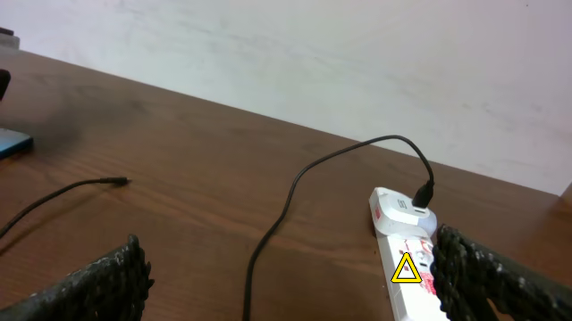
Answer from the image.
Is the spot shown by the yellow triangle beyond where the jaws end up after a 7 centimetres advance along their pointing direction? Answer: Yes.
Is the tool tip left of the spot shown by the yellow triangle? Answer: Yes.
